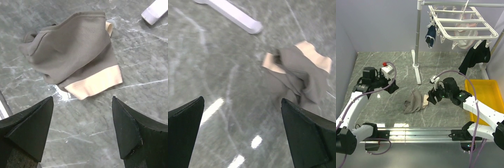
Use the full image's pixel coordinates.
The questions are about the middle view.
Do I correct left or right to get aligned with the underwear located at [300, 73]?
right

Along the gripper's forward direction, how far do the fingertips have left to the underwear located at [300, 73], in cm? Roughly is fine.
15

